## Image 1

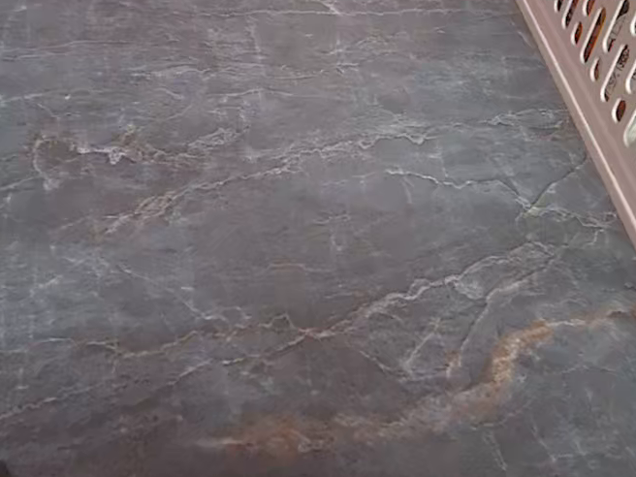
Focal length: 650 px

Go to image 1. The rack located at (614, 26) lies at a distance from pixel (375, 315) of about 14.9 centimeters.
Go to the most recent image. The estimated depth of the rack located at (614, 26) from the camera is 25.7 centimeters.
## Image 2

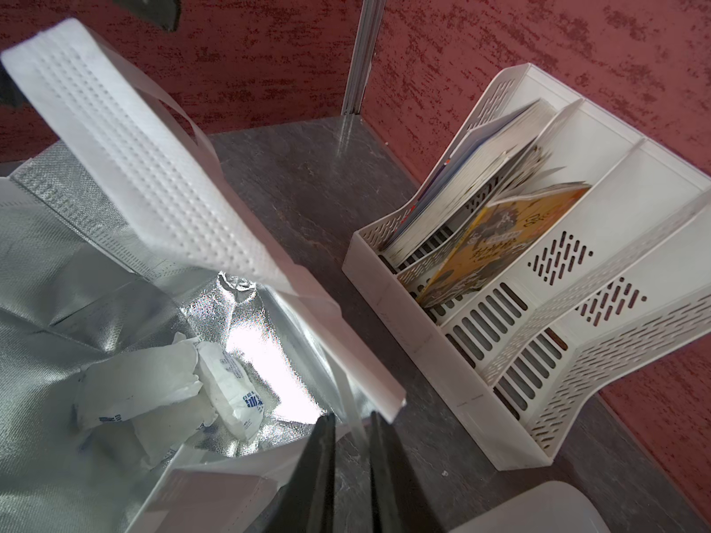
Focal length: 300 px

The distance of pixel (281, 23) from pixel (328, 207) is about 34.4 centimeters.
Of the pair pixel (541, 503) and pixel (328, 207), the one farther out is pixel (328, 207).
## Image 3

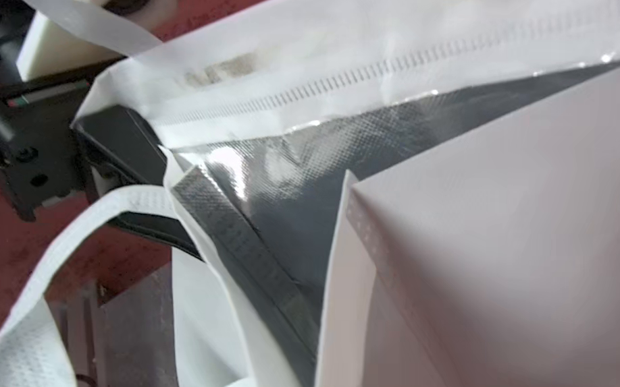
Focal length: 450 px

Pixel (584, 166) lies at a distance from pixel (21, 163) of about 22.4 centimeters.
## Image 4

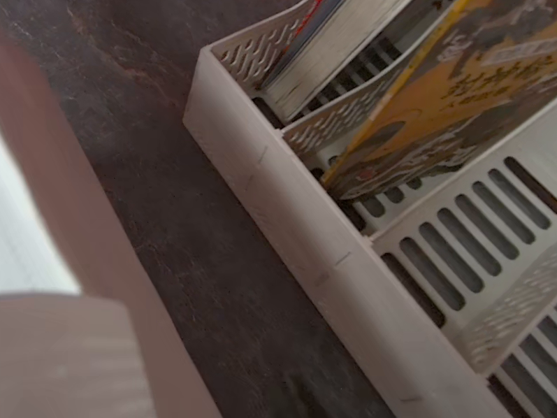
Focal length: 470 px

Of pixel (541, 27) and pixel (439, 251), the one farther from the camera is pixel (439, 251).
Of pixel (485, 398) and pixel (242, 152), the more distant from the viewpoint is pixel (242, 152).
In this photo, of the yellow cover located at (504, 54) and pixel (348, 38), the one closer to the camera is the yellow cover located at (504, 54).
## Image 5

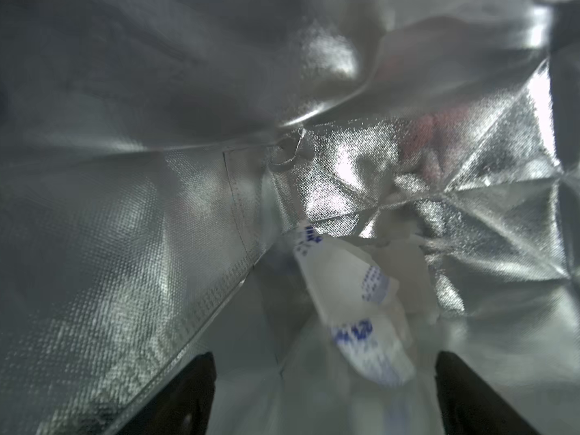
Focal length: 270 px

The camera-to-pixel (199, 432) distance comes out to 9.1 centimeters.
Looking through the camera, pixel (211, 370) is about 10.1 centimeters away.
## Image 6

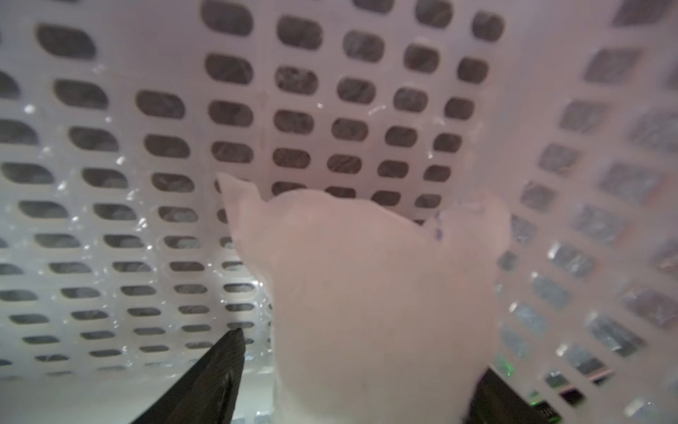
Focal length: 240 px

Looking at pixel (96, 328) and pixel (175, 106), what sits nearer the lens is pixel (175, 106).
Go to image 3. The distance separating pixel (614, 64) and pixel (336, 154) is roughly 8.4 centimeters.
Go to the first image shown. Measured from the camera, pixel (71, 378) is 20.9 centimeters away.
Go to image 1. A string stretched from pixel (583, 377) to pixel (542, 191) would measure 7.4 centimeters.
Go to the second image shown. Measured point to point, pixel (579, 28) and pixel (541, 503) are 50.4 centimeters apart.
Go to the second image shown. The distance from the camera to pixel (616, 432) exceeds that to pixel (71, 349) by 16.8 centimeters.
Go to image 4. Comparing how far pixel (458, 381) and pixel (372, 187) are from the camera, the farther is pixel (372, 187).
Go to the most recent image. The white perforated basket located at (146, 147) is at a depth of 6.6 centimeters.
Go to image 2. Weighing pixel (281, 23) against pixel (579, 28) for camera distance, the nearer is pixel (579, 28).
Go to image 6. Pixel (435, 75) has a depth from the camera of 6.5 centimeters.
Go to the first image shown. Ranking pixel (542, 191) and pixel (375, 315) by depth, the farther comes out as pixel (542, 191).
